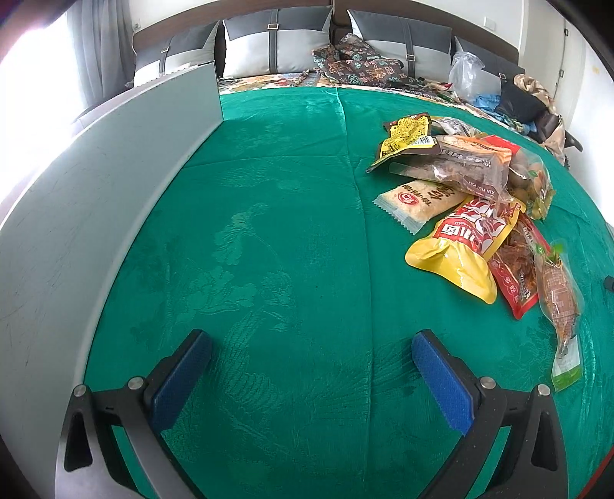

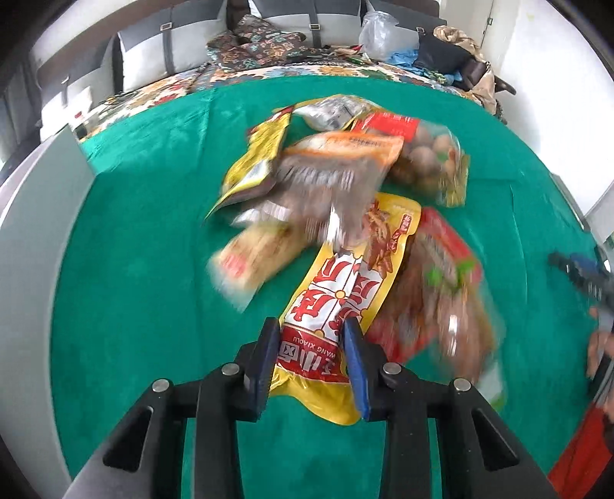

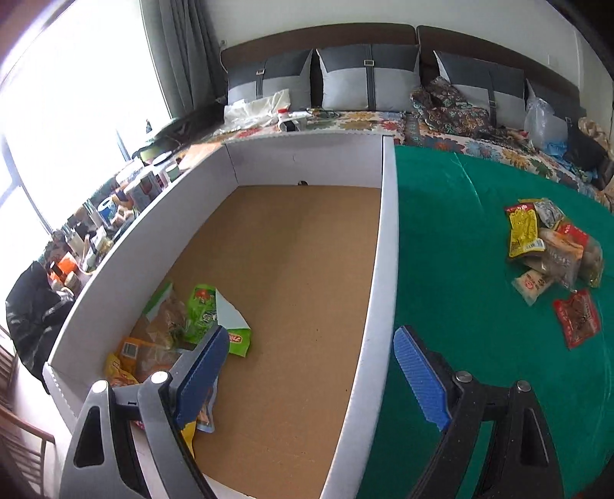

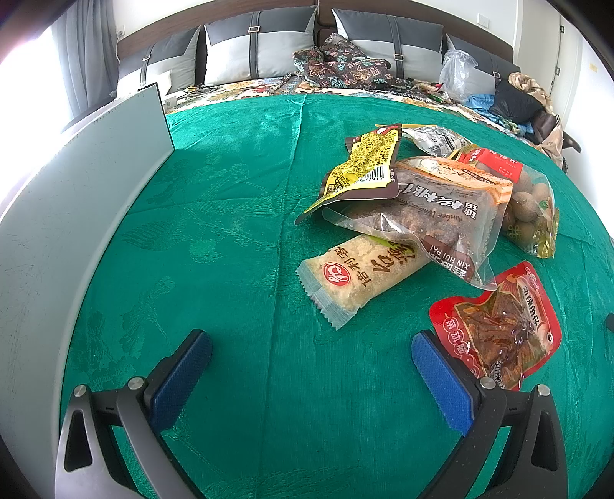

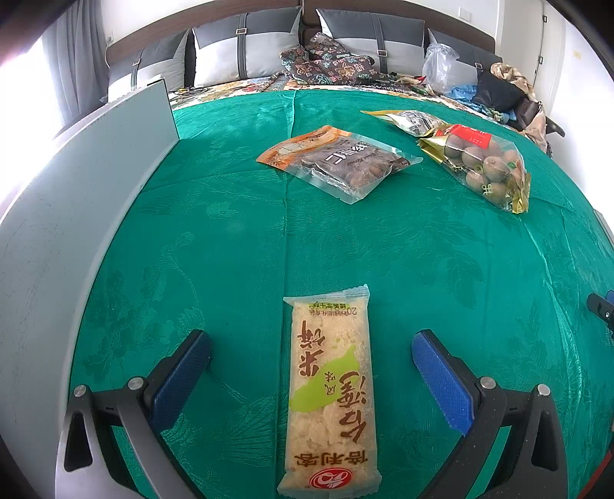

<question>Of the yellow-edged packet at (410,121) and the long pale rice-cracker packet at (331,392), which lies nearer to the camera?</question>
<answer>the long pale rice-cracker packet</answer>
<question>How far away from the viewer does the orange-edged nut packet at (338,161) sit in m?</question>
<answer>0.180 m</answer>
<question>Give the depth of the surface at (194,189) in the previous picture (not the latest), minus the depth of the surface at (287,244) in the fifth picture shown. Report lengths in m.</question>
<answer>0.040 m</answer>
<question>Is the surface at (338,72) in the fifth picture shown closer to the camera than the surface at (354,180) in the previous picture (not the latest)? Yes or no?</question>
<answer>no</answer>
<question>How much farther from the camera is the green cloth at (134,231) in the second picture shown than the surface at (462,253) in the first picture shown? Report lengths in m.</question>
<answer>0.054 m</answer>
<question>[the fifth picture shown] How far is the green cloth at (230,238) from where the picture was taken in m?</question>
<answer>0.153 m</answer>
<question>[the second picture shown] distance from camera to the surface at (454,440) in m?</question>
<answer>0.044 m</answer>
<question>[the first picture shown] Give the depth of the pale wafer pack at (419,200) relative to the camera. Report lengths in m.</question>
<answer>0.156 m</answer>
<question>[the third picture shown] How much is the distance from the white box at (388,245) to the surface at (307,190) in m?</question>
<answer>0.283 m</answer>
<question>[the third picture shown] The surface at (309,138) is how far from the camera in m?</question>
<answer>0.337 m</answer>
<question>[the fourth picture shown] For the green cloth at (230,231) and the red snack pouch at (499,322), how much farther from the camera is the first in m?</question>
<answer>0.053 m</answer>
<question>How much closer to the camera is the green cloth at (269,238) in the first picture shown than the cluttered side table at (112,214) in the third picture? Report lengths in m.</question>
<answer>0.434 m</answer>
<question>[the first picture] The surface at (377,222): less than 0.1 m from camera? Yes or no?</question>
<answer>no</answer>
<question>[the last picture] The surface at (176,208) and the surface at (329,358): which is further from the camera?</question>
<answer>the surface at (176,208)</answer>
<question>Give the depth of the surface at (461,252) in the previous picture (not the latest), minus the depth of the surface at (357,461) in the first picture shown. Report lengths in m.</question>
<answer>0.028 m</answer>
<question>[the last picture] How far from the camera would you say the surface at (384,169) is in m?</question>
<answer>0.176 m</answer>
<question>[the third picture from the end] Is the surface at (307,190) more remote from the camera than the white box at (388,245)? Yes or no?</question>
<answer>yes</answer>
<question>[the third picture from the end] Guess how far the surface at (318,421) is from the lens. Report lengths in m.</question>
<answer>0.167 m</answer>
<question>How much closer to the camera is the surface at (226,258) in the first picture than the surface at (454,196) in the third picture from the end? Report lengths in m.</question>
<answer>0.206 m</answer>
